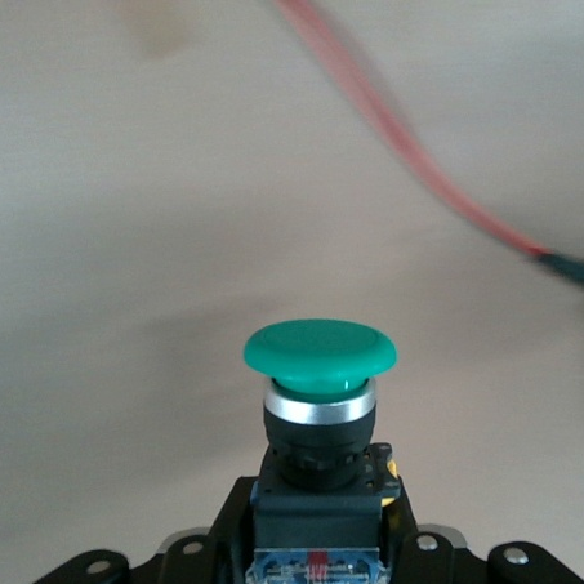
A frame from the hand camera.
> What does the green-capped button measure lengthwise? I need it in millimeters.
37
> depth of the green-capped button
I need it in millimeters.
116
